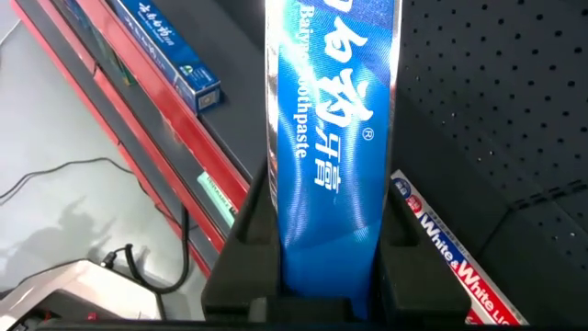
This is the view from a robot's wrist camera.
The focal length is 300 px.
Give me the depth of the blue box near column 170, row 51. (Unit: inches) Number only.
14.1
